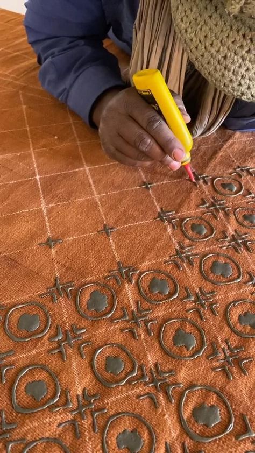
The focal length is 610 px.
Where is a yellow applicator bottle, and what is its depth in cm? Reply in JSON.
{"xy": [165, 108], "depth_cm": 67.4}
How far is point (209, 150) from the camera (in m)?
0.795
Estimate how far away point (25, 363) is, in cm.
56.7
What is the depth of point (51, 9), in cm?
81.6
